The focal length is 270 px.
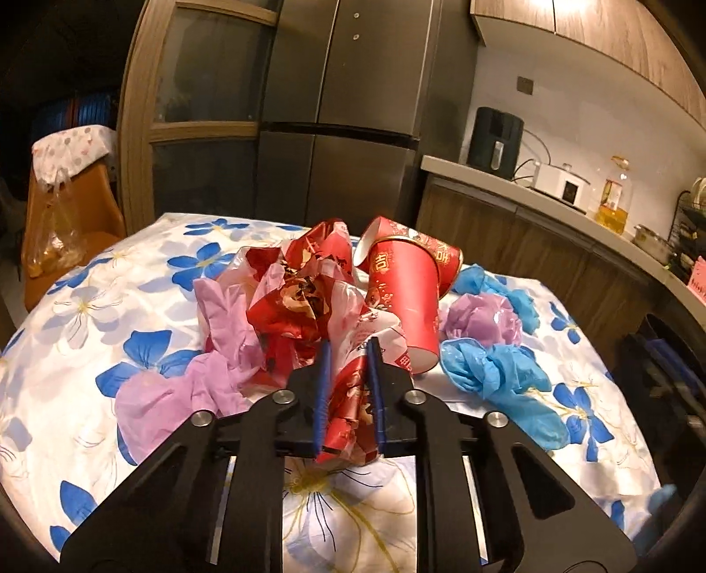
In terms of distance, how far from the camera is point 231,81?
2.785 feet

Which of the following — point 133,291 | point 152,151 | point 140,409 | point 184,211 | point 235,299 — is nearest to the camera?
point 140,409

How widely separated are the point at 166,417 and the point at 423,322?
6.43 inches

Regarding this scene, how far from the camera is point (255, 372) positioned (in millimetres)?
137

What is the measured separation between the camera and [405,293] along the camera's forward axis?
0.574 ft

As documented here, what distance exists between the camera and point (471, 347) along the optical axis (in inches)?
6.68

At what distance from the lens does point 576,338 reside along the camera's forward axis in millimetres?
293

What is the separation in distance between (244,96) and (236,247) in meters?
1.068

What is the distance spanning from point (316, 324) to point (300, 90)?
1027 mm

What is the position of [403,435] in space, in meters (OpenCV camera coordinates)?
(0.015, 0.044, 0.066)

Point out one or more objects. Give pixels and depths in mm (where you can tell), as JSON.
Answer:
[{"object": "pink glove", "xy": [221, 326], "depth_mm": 141}, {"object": "purple bag", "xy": [486, 320], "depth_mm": 204}, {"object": "flowered tablecloth", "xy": [133, 309], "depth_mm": 180}, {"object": "orange chair", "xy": [101, 202]}]

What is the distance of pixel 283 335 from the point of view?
0.126 metres

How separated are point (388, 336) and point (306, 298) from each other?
0.043 m

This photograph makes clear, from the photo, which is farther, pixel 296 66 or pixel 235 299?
pixel 296 66

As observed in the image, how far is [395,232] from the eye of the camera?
21.4cm

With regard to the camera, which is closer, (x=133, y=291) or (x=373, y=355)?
(x=373, y=355)

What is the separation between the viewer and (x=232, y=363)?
13.4 centimetres

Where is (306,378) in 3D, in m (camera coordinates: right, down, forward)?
(-0.016, 0.035, 0.091)
